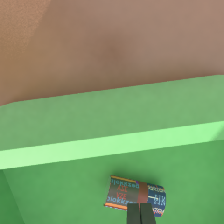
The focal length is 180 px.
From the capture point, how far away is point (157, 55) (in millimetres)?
140

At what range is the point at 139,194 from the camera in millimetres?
150

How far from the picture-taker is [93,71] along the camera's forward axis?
0.146 meters

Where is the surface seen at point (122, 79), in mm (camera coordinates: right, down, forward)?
(9, -26, 147)

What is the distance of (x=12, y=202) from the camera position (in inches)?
7.02

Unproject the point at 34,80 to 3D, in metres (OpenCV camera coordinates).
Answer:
(-0.061, -0.025, 0.150)

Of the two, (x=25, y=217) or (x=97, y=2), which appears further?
(x=25, y=217)

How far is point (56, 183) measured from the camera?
0.574 ft

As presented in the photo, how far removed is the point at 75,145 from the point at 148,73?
0.323 ft

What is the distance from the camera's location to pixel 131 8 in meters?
0.131

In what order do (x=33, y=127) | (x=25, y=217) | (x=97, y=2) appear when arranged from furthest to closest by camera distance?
1. (x=25, y=217)
2. (x=97, y=2)
3. (x=33, y=127)

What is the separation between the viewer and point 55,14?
0.134 metres

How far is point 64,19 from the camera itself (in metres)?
0.135

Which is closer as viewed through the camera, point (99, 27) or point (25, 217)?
point (99, 27)

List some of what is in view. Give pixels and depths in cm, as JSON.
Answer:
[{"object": "battery", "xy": [133, 193], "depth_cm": 15.0}]

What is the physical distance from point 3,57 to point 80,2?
2.80 inches

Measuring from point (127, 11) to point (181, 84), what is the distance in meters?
0.066

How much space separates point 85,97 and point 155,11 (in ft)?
0.265
